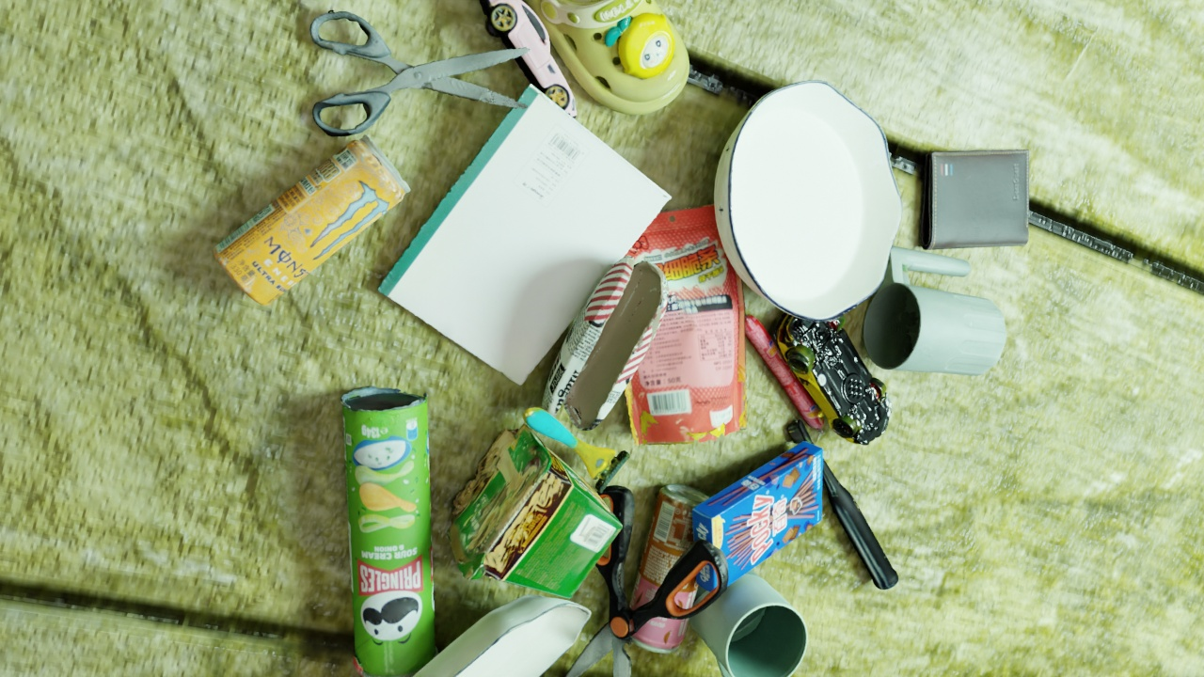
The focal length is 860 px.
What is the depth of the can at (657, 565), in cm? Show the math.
Opposite edges: (679, 484), (654, 652)
Actual size ≈ 16.0 cm
Size in pixels = √((679 - 654)² + (652 - 484)²) = 170 px
Distance = focal length · actual size / size in pixels = 860 · 16.0 / 170 = 80.9 cm
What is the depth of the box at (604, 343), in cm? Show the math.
Opposite edges: (653, 263), (570, 417)
Actual size ≈ 14.6 cm
Size in pixels = √((653 - 570)² + (417 - 263)²) = 175 px
Distance = focal length · actual size / size in pixels = 860 · 14.6 / 175 = 71.7 cm
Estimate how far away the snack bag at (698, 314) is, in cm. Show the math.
Opposite edges: (684, 208), (684, 443)
Actual size ≈ 20.9 cm
Size in pixels = 443 - 208 = 235 px
Distance = focal length · actual size / size in pixels = 860 · 20.9 / 235 = 76.5 cm
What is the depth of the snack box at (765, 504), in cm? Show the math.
Opposite edges: (695, 538), (822, 451)
Actual size ≈ 14.4 cm
Size in pixels = √((822 - 695)² + (538 - 451)²) = 154 px
Distance = focal length · actual size / size in pixels = 860 · 14.4 / 154 = 80.4 cm
